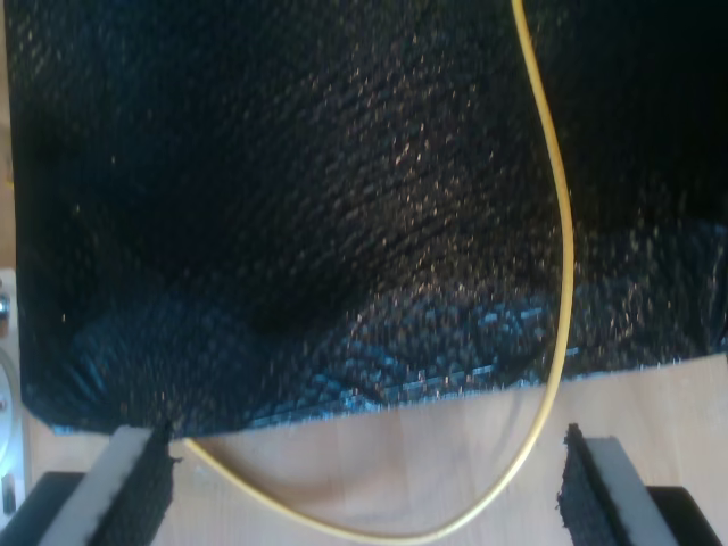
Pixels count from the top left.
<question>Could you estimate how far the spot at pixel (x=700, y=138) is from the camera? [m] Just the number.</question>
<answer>0.407</answer>
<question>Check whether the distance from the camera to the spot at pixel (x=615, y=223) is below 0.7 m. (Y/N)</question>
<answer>Y.</answer>
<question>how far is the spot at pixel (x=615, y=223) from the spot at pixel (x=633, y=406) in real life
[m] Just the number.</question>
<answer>0.123</answer>
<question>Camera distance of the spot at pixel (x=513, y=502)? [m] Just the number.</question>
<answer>0.449</answer>
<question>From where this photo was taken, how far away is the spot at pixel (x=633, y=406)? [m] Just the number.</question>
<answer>0.444</answer>
